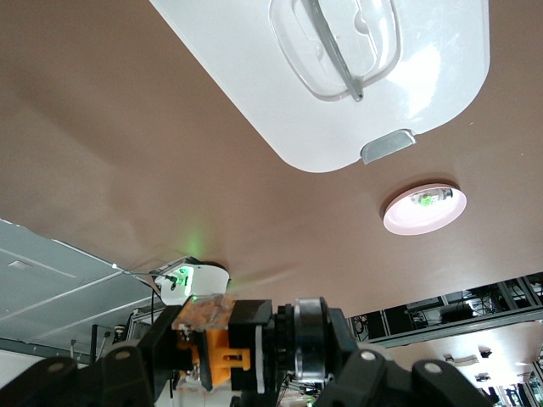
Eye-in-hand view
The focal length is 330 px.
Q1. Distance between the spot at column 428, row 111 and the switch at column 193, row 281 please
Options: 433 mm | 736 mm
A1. 736 mm

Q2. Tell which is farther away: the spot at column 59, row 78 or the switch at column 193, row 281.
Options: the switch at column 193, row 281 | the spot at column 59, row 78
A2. the switch at column 193, row 281

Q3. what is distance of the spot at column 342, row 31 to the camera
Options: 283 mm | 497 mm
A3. 283 mm

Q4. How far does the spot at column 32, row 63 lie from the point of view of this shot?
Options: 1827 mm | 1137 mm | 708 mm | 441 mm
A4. 441 mm

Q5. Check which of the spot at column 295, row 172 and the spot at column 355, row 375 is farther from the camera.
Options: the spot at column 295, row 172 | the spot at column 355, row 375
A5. the spot at column 295, row 172

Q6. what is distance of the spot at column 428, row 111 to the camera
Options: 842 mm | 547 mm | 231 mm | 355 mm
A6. 355 mm

